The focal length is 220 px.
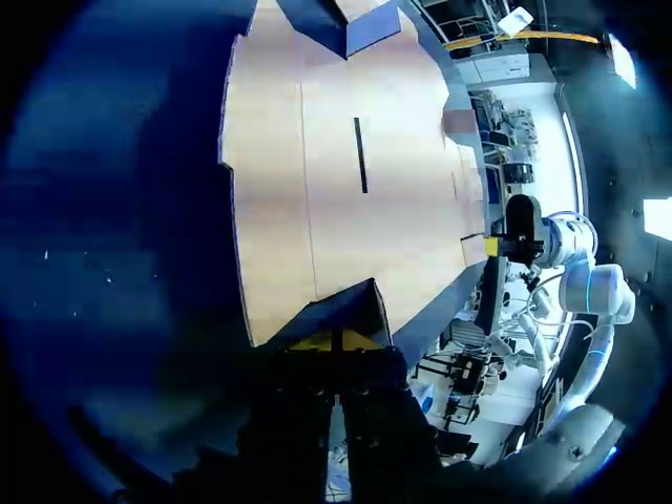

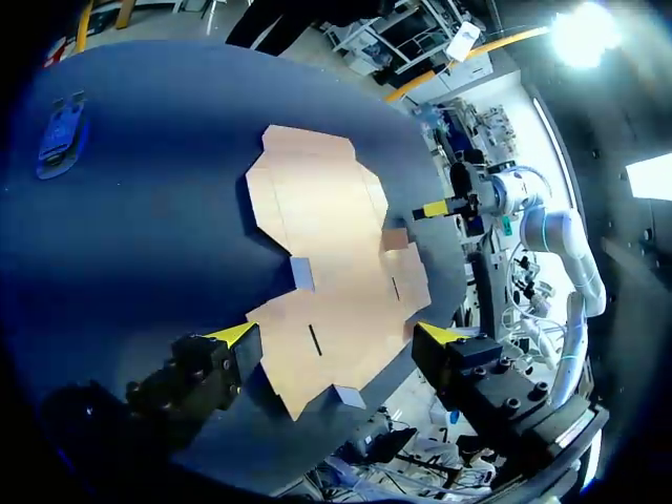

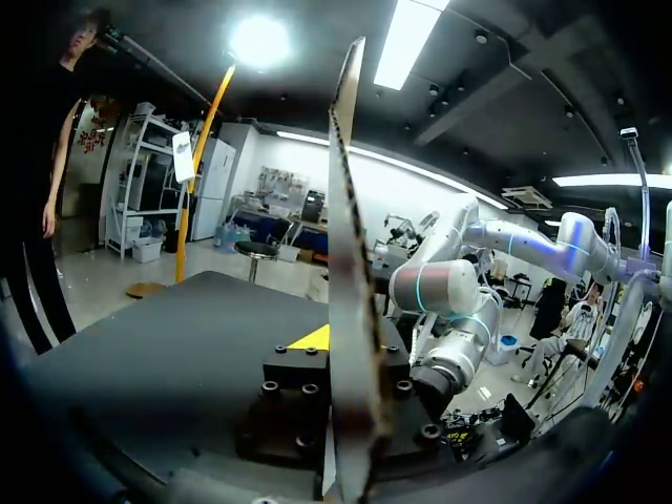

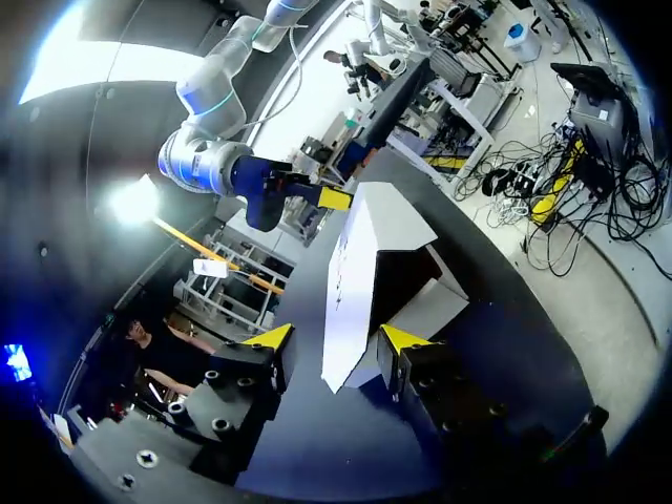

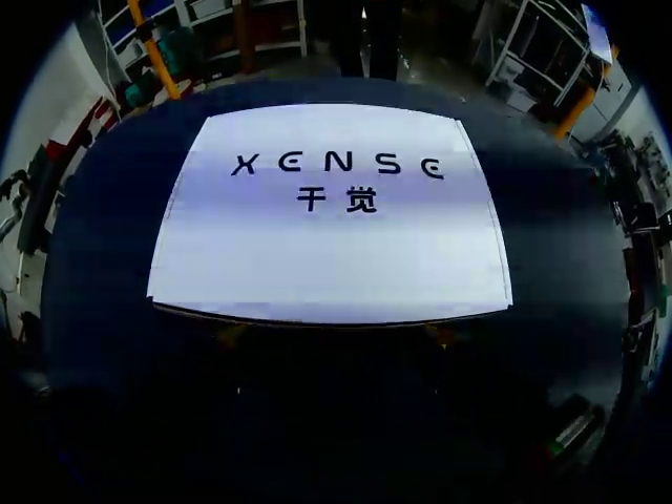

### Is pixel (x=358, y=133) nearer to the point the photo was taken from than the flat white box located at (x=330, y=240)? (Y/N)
N

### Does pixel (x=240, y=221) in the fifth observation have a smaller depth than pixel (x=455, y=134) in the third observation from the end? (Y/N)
Y

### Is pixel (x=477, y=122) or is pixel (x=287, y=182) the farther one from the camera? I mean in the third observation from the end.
Pixel (x=287, y=182)

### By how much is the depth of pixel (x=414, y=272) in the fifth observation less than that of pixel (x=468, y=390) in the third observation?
1199 mm

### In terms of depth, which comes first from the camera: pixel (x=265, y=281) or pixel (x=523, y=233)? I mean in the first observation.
Pixel (x=265, y=281)

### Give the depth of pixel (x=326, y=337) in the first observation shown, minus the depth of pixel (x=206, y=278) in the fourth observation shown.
-2905 mm

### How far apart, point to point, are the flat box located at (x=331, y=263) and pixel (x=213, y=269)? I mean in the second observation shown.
About 151 mm

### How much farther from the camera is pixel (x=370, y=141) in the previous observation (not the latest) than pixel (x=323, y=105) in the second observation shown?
823 mm

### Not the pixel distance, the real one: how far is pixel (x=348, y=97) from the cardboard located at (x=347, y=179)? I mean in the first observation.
About 51 mm

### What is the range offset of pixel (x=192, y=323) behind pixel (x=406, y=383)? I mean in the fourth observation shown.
About 2777 mm

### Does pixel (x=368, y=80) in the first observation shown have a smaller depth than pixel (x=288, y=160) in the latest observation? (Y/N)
Y

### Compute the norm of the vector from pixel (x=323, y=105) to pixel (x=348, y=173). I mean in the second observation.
About 153 mm

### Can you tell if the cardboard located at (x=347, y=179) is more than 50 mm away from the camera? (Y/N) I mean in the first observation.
Y

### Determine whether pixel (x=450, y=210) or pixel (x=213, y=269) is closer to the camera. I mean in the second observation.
Pixel (x=213, y=269)

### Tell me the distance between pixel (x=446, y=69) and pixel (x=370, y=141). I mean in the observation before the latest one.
About 1037 mm

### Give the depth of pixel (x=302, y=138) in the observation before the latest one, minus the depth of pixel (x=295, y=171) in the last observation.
4282 mm

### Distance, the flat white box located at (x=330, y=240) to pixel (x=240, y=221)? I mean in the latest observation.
About 65 mm

